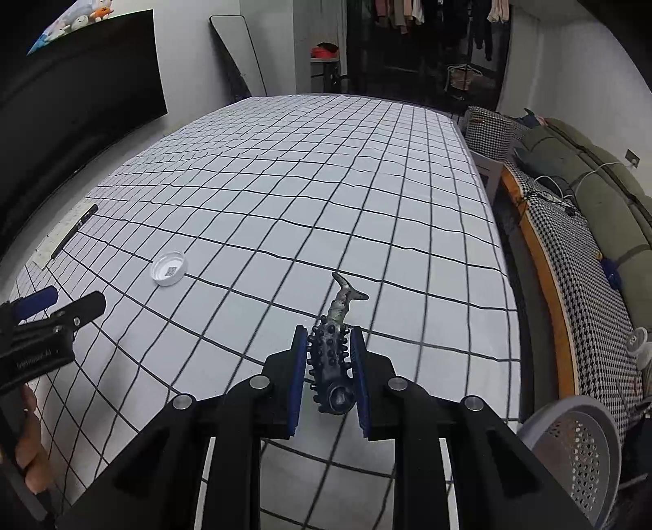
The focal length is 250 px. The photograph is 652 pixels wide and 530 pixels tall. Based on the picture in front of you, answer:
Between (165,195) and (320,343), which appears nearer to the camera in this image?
(320,343)

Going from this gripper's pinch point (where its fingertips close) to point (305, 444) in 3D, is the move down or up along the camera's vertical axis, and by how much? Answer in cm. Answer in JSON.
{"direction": "down", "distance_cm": 6.3}

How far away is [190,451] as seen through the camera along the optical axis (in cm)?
4.8

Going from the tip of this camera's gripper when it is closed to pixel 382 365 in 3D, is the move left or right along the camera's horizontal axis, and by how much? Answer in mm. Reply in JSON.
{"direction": "right", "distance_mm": 19}

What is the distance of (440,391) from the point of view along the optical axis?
0.144 metres

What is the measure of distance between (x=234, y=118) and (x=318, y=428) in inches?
30.19

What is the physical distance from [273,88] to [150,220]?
224.4cm

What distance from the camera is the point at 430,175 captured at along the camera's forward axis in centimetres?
33.2

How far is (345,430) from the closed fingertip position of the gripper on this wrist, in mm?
56

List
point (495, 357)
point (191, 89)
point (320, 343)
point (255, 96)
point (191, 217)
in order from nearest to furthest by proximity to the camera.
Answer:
1. point (320, 343)
2. point (495, 357)
3. point (191, 217)
4. point (191, 89)
5. point (255, 96)

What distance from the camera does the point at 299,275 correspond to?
0.685ft

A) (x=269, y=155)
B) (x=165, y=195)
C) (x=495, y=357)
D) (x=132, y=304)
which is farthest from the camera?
(x=269, y=155)

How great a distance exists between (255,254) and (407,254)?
14.1 cm

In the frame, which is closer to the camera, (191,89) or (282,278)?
(282,278)

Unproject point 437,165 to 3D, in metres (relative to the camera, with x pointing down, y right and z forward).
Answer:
(-0.186, 0.181, 0.356)

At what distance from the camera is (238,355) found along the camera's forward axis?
163 mm

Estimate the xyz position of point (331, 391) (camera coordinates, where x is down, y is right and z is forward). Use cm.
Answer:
(4.9, 0.2, 10.2)

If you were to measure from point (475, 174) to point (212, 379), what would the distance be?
0.463 metres

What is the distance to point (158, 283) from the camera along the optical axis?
0.198 metres

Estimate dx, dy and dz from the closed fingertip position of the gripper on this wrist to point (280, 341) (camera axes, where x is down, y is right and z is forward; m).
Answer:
(0.008, -0.034, 0.042)

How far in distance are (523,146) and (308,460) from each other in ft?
9.455

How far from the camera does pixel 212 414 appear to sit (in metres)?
0.063

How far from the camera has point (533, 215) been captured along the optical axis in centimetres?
84.7

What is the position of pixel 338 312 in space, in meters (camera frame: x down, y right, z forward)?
(0.018, 0.006, 0.135)

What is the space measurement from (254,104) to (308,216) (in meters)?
0.768

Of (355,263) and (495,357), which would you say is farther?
(355,263)

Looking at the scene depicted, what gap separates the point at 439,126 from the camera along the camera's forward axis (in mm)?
539
